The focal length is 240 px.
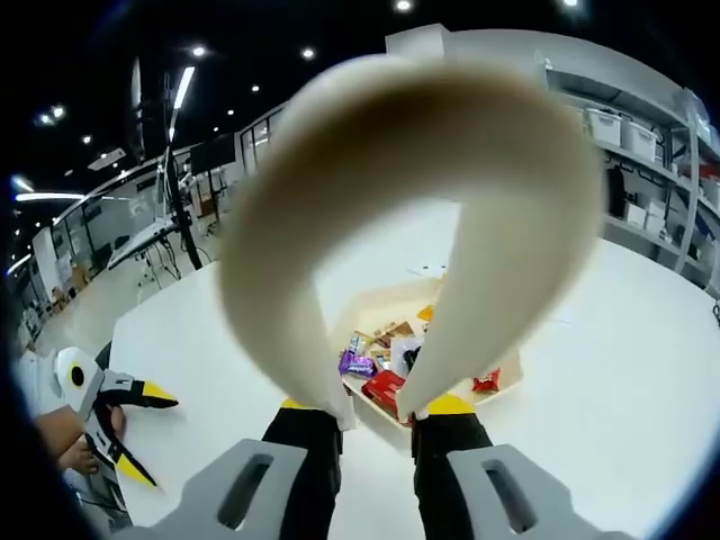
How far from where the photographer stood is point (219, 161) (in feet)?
6.02

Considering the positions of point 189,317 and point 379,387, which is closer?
point 379,387

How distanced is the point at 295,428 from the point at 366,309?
0.24 m

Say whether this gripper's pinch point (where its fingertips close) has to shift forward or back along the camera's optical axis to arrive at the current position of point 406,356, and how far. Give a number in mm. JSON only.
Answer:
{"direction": "forward", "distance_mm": 98}

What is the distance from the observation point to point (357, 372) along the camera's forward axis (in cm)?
22.2

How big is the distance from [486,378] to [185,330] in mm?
441

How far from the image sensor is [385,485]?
136mm

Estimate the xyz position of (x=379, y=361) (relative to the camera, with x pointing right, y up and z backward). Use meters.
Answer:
(0.006, -0.081, -0.230)

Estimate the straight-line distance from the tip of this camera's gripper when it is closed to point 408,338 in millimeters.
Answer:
134

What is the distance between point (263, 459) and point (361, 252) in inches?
18.83

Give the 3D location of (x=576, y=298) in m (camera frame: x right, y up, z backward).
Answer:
(0.363, -0.031, -0.310)

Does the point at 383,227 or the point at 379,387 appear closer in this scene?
the point at 379,387

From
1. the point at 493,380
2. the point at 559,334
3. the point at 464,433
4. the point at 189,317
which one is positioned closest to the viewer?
the point at 464,433

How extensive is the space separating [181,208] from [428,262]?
2.750ft

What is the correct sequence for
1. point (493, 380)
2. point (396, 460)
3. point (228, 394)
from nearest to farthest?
point (396, 460) < point (493, 380) < point (228, 394)

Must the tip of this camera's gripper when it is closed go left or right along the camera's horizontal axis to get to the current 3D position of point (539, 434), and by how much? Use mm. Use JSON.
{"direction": "right", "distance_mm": 144}

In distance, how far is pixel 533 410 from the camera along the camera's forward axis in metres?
0.17

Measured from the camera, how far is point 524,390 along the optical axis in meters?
0.19

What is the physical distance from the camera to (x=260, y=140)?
4271 millimetres

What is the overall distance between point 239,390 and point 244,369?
33mm

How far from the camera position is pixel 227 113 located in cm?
328.0

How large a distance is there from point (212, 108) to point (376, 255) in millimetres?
5136

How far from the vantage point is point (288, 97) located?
3.49 m

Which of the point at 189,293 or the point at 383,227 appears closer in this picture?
the point at 189,293

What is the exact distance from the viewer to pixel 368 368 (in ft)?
0.73

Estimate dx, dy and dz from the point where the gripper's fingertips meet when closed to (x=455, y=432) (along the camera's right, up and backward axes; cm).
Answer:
(1.6, 0.4, 6.3)

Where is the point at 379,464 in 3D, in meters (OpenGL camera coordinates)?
(0.005, -0.150, -0.153)
